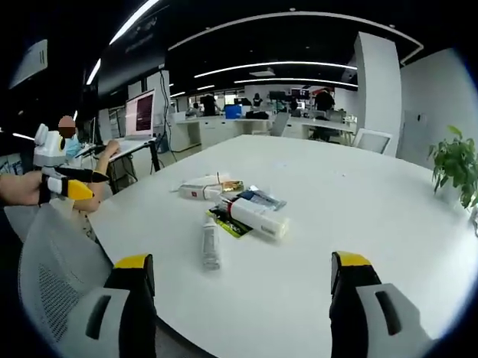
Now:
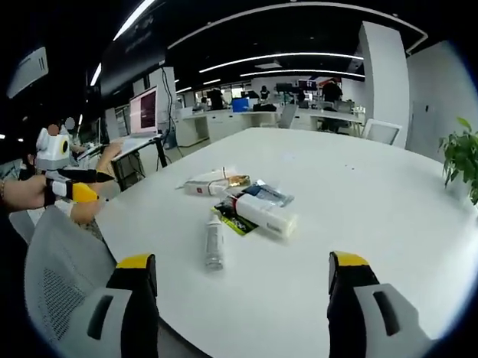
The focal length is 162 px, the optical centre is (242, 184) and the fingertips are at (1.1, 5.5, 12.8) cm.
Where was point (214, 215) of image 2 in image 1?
[210, 218]
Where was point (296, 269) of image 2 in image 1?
[290, 269]
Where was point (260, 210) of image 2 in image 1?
[255, 214]
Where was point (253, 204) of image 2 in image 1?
[247, 208]
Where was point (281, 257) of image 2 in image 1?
[276, 258]
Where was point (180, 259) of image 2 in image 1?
[176, 260]
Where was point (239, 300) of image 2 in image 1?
[236, 298]
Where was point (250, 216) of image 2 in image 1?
[244, 219]
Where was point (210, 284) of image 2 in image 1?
[207, 284]
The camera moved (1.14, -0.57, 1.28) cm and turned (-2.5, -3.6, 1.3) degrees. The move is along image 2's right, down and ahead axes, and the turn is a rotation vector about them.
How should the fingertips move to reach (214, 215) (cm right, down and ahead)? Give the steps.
Match in image 1: (210, 218)
Lens distortion: small
Without the rotation = (210, 218) rotated by (2.5, 3.6, -1.3) degrees = (221, 211)
Disparity in x = 221 − 214 = 7 px, too small to triangulate
Estimated depth ≈ 31.5 cm
Right of the camera ≈ -5.4 cm
Down from the camera ≈ 6.2 cm
Offset = (right, down, depth) − fingertips = (-5.4, 6.2, 31.5) − (1.1, 5.5, 12.8) = (-6.5, 0.7, 18.7) cm
Would the fingertips close on that exact spot? no
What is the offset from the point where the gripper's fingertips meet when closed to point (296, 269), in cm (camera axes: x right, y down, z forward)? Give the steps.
Match in image 1: (290, 269)
Lens distortion: too large to triangulate
Estimated depth ≈ 21.1 cm
Right of the camera ≈ 8.2 cm
Down from the camera ≈ 12.9 cm
Offset = (right, down, depth) − fingertips = (8.2, 12.9, 21.1) − (1.1, 5.5, 12.8) = (7.1, 7.4, 8.3) cm
Would the fingertips close on that exact spot? no
